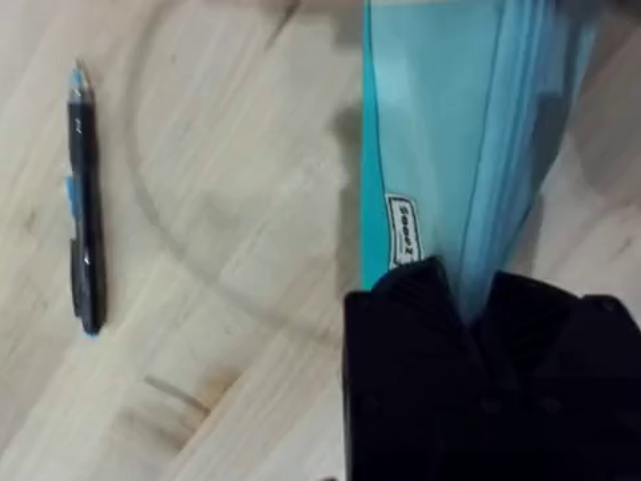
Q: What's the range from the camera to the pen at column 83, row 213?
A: The pen at column 83, row 213 sits 0.264 m from the camera.
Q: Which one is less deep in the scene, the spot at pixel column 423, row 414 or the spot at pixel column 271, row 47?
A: Measured from the camera, the closer of the spot at pixel column 423, row 414 and the spot at pixel column 271, row 47 is the spot at pixel column 423, row 414.
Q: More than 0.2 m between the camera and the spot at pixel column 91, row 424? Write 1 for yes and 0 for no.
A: 1
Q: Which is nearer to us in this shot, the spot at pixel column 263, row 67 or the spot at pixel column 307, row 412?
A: Between the spot at pixel column 263, row 67 and the spot at pixel column 307, row 412, the one closer to the camera is the spot at pixel column 263, row 67.
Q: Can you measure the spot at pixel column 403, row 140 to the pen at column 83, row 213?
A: The Euclidean distance from the spot at pixel column 403, row 140 to the pen at column 83, row 213 measures 0.177 m.
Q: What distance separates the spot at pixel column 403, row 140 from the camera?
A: The camera is separated from the spot at pixel column 403, row 140 by 0.190 m.
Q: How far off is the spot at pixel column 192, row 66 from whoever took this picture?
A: The estimated depth of the spot at pixel column 192, row 66 from the camera is 0.244 m.
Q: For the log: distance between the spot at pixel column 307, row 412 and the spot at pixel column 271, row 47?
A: The Euclidean distance from the spot at pixel column 307, row 412 to the spot at pixel column 271, row 47 measures 0.210 m.
